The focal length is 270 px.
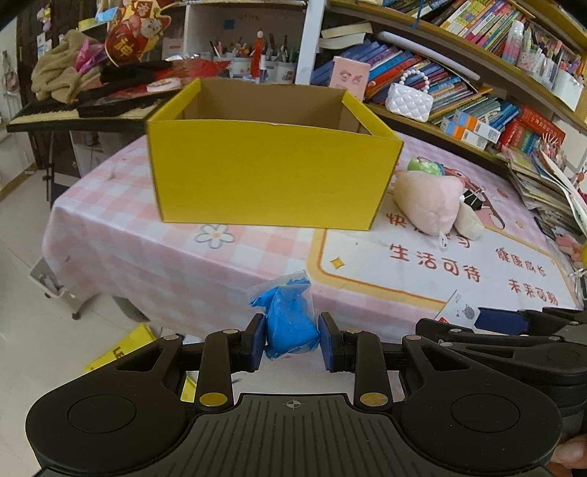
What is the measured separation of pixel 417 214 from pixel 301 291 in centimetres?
23.0

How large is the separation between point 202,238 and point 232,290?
0.201 ft

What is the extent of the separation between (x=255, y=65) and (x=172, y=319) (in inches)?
25.77

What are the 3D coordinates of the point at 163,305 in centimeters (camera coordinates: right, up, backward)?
(-17.6, -7.0, -33.1)

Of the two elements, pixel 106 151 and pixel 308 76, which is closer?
pixel 308 76

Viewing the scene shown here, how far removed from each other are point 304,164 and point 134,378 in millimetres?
225

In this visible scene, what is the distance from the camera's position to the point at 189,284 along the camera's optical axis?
11.01 inches

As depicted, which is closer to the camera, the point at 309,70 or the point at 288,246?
the point at 288,246

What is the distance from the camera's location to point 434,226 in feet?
1.007

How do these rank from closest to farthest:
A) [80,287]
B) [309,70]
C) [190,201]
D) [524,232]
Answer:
[190,201] → [80,287] → [524,232] → [309,70]

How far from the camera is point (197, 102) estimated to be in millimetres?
356

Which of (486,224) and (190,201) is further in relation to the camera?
(486,224)

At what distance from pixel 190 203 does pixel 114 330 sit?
0.918 m

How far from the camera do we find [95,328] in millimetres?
847

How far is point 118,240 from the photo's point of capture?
26.8 cm

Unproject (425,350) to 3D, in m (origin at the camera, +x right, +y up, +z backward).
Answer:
(0.046, -0.035, -0.086)

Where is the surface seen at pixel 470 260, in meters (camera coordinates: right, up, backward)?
(0.236, -0.010, -0.316)

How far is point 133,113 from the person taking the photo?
18.87 inches

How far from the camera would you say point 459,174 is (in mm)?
533

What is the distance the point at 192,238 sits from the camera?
267 mm

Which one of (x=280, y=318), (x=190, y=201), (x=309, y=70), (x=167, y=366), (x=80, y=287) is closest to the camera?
(x=167, y=366)

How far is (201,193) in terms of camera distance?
0.837 feet

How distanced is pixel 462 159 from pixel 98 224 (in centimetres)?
81.7
